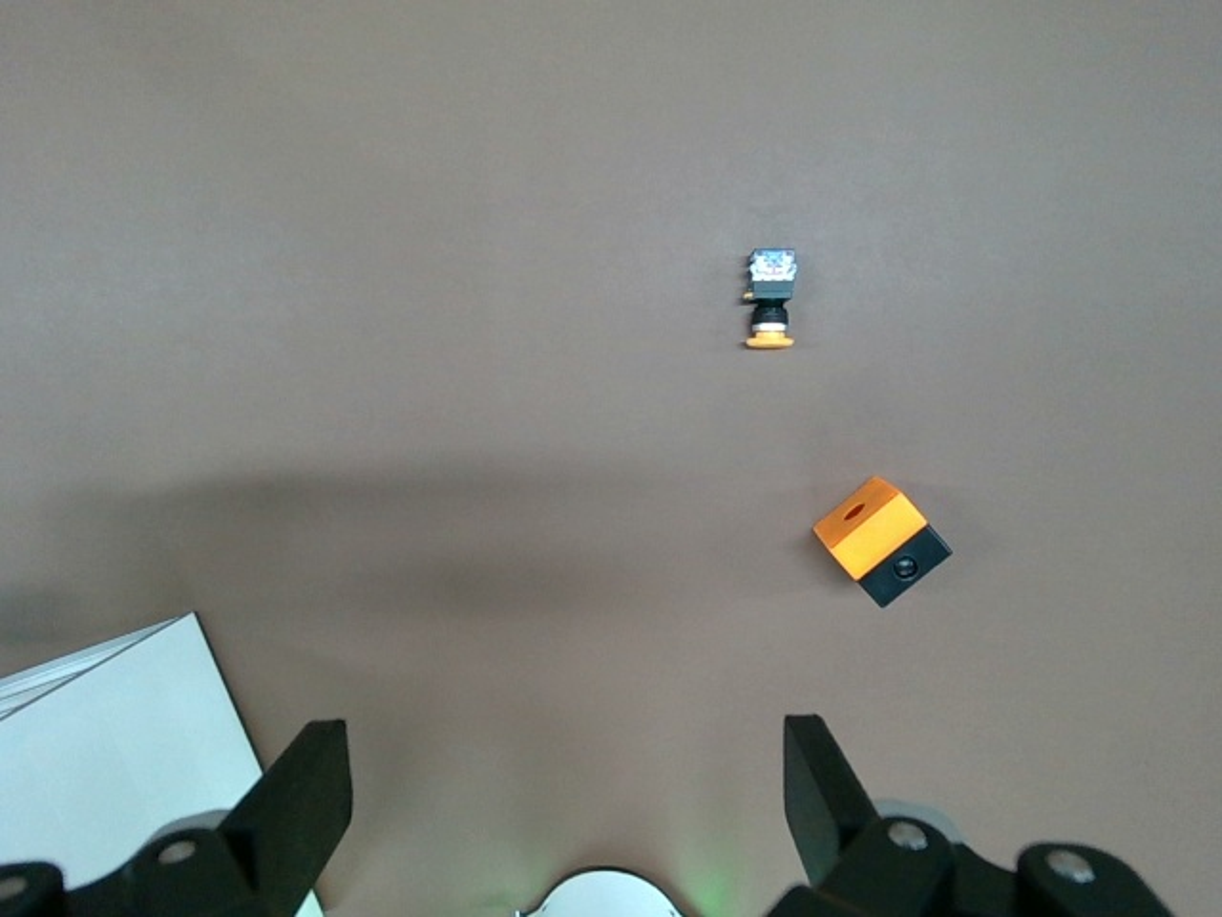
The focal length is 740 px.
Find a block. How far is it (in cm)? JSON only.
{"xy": [875, 533], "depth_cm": 57.1}
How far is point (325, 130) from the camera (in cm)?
62.3
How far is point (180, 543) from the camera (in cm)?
69.5
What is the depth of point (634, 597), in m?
0.671
